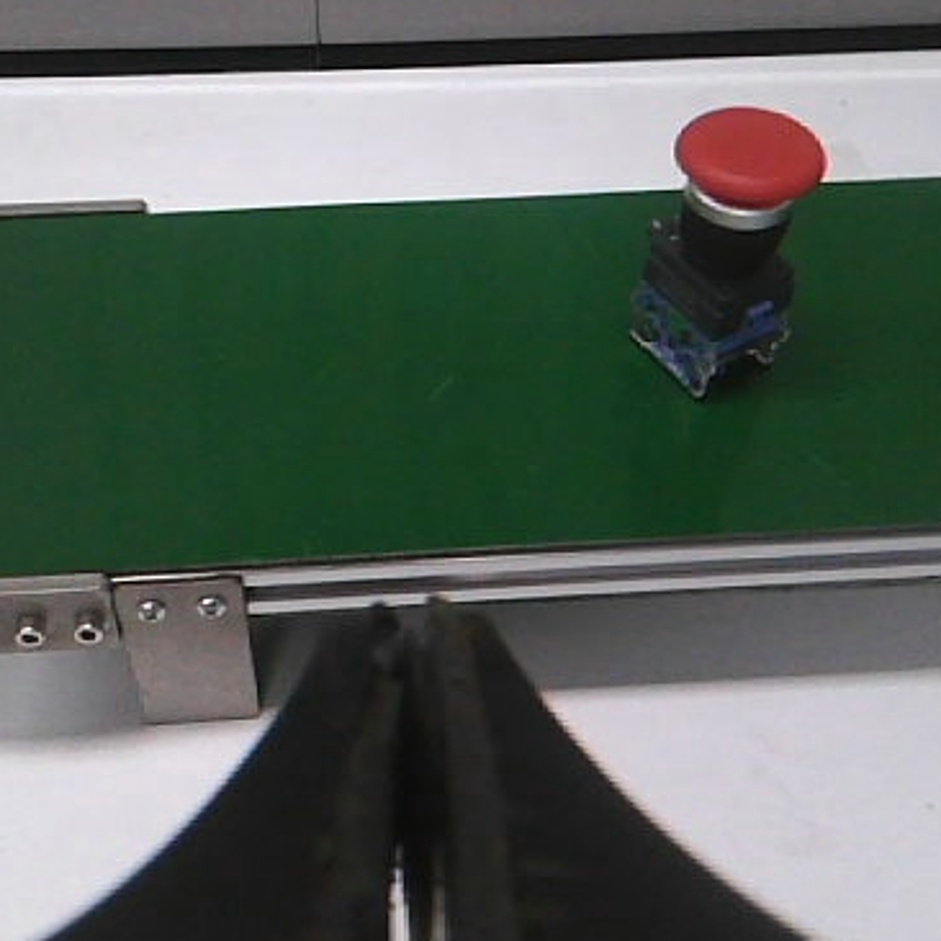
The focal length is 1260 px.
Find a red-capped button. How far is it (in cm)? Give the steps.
Pixel: (754, 158)
Edges: (677, 156), (824, 156)
Size in pixels = 824 - 677 = 147 px
Actual size ≈ 3.7 cm
Distance from the camera = focal length * actual size / size in pixels = 1260 * 3.7 / 147 = 31.7 cm
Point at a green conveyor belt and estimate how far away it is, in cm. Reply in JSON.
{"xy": [281, 386], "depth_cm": 36.9}
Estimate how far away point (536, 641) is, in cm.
39.3
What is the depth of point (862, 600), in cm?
40.4
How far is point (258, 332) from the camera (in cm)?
38.4
